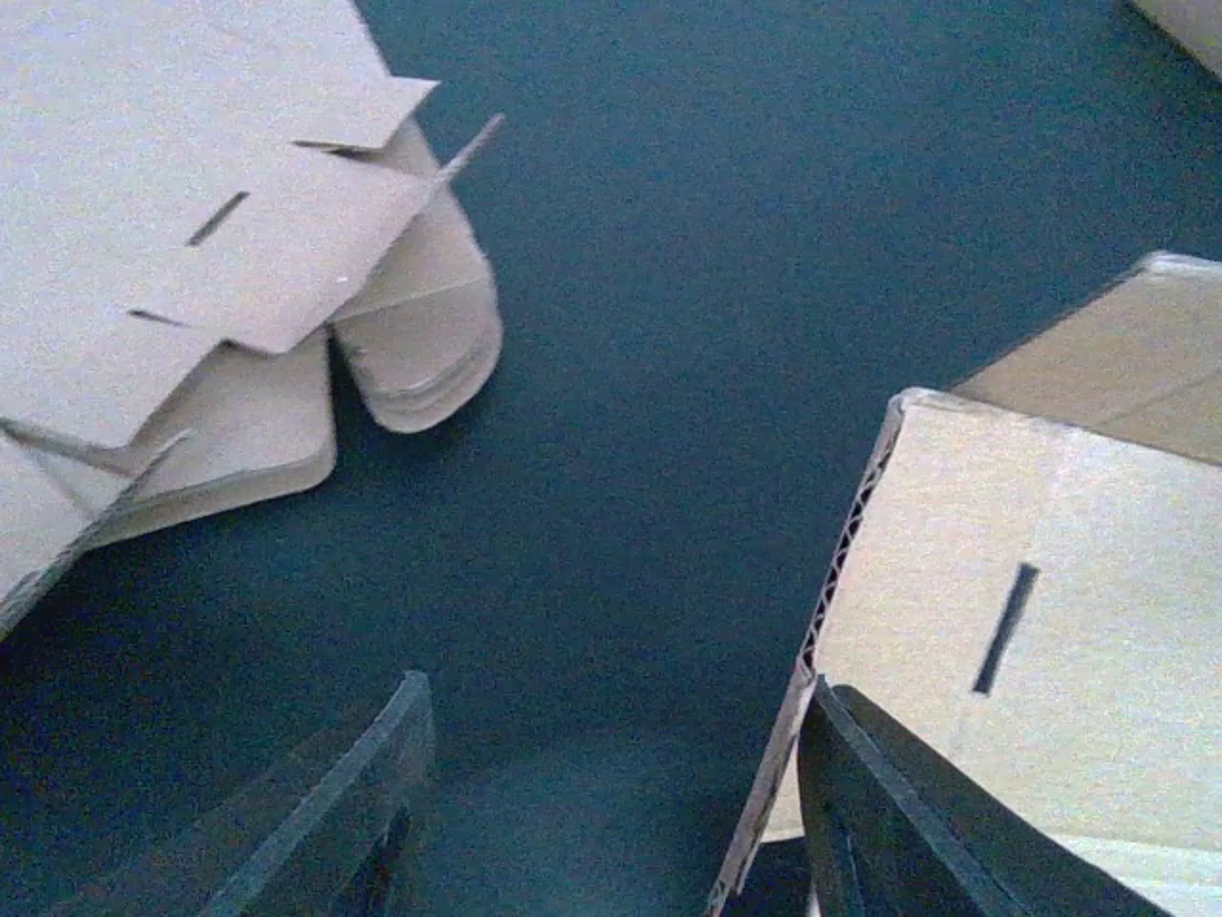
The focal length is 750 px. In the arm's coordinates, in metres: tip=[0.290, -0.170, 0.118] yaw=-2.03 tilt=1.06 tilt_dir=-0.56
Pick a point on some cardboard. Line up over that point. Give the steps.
Cardboard: pixel (1093, 726)
Going straight down, the gripper lands at: (534, 843)
Gap right in the picture ≈ 0.111 m
Gap up in the picture ≈ 0.018 m
Picture right, in the arm's axes = (cos(yaw), sin(yaw)) = (cos(-2.03), sin(-2.03)) = (-0.443, -0.896)
Picture up, in the arm's axes = (-sin(yaw), cos(yaw)) = (0.896, -0.443)
Move = gap right × picture right + gap up × picture up = 0.111 × (-0.443, -0.896) + 0.018 × (0.896, -0.443) = (-0.033, -0.107) m
Goal = tip + move = (0.290, -0.170) + (-0.033, -0.107) = (0.257, -0.277) m
Length of the move = √((-0.033)² + (-0.107)²) = 0.112 m
Lined up to begin with (within 0.02 m)? 0.112 ≥ 0.02, so no
